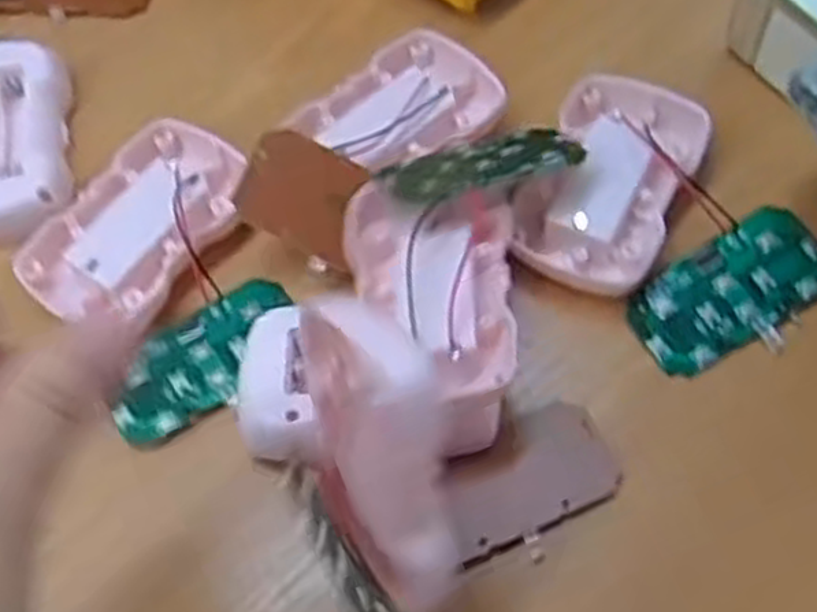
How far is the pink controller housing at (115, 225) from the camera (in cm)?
37.0
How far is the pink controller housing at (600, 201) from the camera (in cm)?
37.1
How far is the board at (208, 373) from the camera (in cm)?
35.3
